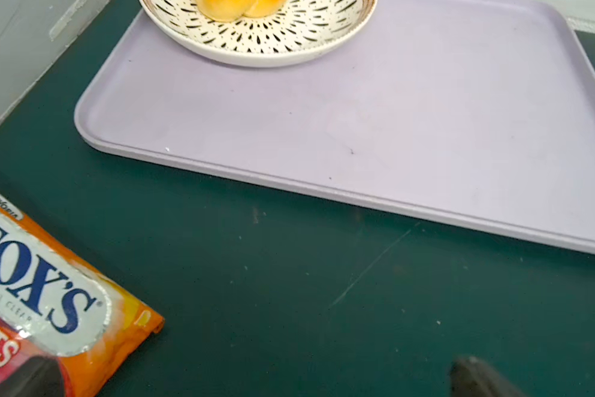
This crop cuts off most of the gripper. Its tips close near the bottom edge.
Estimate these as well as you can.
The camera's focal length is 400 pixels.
Q1. Fingertips: closer than 0.14m to the lilac tray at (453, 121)?
A1. No

Q2. How far should I advance the hand so its fingertips are level with the patterned plate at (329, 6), in m? A rough figure will do.
A2. 0.32

Q3. Can you see if the patterned plate is left of the fingertips?
A3. No

